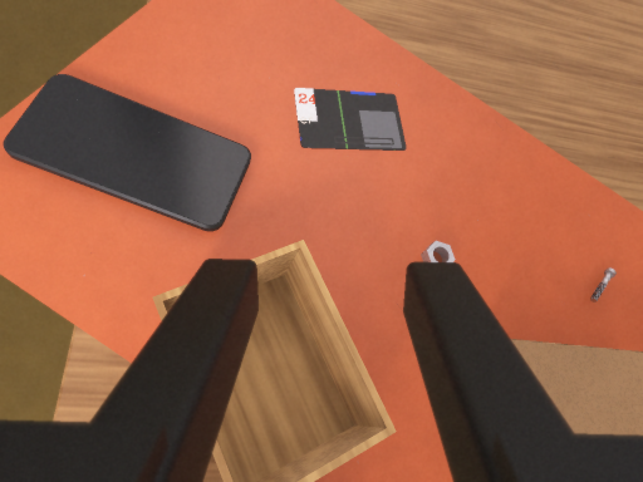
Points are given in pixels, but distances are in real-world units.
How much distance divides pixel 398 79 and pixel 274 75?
0.107 metres

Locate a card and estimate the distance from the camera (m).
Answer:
(348, 119), 0.352 m

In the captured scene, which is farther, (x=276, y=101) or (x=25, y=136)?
(x=276, y=101)

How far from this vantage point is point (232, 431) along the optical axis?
0.253 meters

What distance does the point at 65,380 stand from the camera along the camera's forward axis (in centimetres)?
24.5

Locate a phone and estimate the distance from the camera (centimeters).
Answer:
(129, 152), 29.0 centimeters

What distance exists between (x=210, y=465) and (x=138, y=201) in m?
0.161

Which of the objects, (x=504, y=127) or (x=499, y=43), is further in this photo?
(x=499, y=43)

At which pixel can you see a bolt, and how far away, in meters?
(603, 284), 0.349 meters

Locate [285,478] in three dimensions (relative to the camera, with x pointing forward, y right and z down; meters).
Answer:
(0.220, -0.018, 0.117)

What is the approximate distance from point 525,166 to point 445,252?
12.5 cm

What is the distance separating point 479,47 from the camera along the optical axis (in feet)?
1.379

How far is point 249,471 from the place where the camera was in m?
0.248

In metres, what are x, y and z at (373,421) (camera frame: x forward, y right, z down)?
(0.236, 0.027, 0.095)

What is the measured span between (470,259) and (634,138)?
0.238 metres

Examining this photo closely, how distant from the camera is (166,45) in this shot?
336 millimetres

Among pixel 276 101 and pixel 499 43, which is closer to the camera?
pixel 276 101

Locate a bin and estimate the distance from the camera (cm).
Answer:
[295,382], 27.0 cm

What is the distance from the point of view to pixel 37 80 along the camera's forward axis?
127.9cm

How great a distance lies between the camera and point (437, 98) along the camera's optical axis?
0.384m

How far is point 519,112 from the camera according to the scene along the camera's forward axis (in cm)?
40.3

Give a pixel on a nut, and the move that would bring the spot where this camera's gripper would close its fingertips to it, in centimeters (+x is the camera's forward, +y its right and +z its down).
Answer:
[438,249], offset (20.9, 8.2, -0.6)
